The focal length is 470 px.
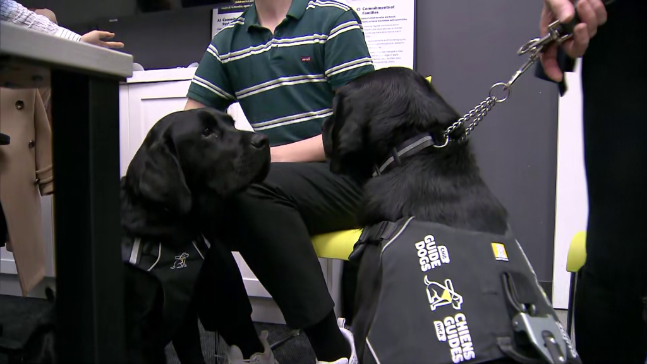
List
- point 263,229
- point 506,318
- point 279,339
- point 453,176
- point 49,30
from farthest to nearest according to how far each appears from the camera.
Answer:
point 279,339, point 49,30, point 263,229, point 453,176, point 506,318

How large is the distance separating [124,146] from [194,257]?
3.73 feet

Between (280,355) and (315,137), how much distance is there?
0.75 meters

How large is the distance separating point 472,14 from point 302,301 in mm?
1566

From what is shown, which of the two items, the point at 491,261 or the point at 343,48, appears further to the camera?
the point at 343,48

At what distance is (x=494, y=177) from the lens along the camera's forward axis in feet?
6.59

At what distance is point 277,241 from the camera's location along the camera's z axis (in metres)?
1.02

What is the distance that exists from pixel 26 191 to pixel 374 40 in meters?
1.45

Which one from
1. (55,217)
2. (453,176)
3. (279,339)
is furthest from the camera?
(279,339)

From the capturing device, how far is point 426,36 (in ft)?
6.76

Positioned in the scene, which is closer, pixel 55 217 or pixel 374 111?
pixel 55 217

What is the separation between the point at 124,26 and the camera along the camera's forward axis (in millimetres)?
2408

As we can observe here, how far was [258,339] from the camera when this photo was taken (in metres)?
1.19

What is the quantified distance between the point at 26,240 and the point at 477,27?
183cm

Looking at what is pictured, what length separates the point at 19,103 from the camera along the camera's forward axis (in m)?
1.30

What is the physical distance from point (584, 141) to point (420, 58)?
53.1 inches

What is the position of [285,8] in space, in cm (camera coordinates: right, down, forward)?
(-11, -49, 131)

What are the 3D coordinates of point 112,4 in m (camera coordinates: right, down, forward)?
(-1.00, -0.84, 2.22)

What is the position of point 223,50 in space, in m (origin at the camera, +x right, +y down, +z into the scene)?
(-0.28, -0.37, 1.32)

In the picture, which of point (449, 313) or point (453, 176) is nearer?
point (449, 313)

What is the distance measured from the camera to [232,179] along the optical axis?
1.04 metres

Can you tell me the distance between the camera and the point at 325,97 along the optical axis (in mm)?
1251

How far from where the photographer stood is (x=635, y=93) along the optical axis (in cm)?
75
